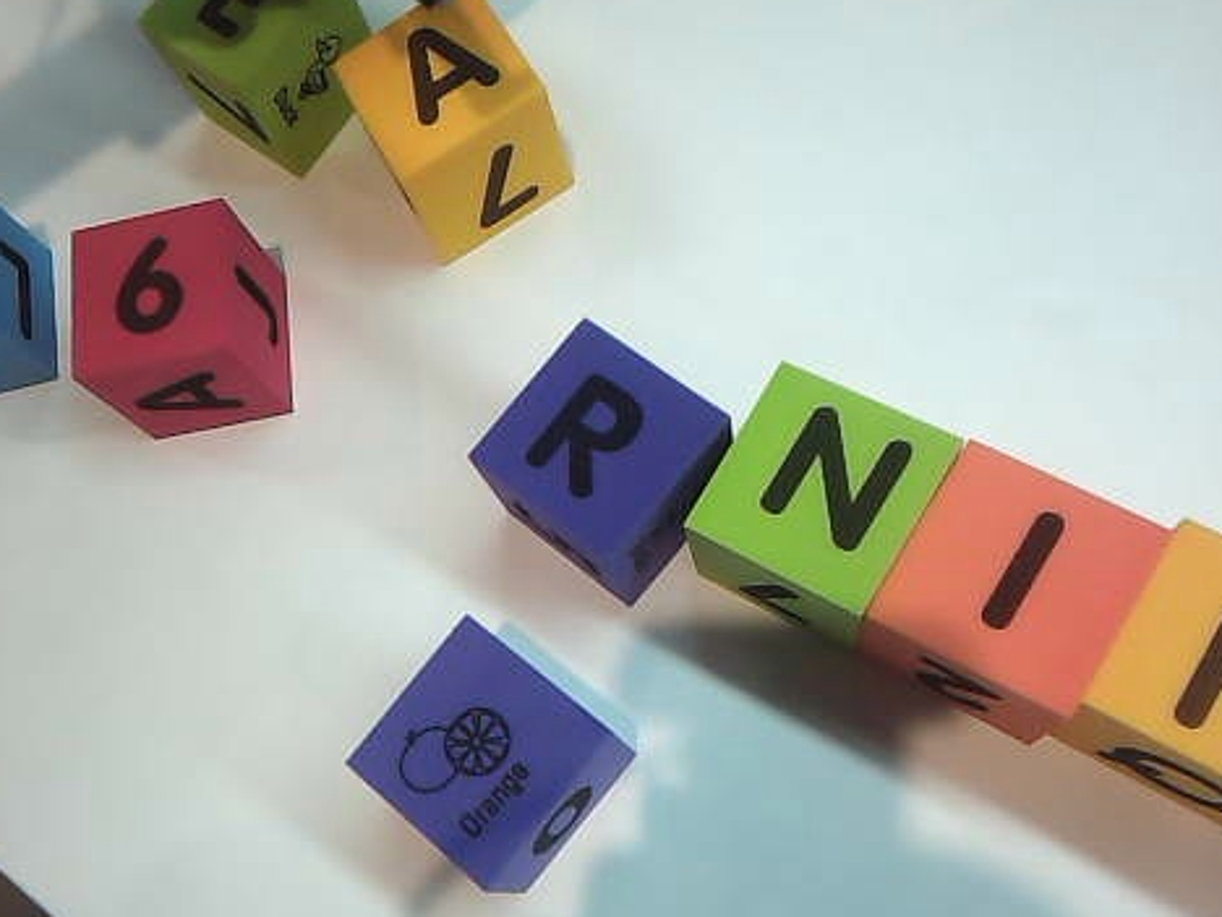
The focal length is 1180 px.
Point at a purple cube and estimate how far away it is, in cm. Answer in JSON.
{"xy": [604, 453], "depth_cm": 32.3}
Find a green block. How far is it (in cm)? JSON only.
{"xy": [808, 513], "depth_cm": 30.5}
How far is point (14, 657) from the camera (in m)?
0.415
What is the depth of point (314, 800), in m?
0.376
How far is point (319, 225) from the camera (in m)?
0.424
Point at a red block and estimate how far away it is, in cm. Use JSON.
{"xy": [181, 301], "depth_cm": 36.8}
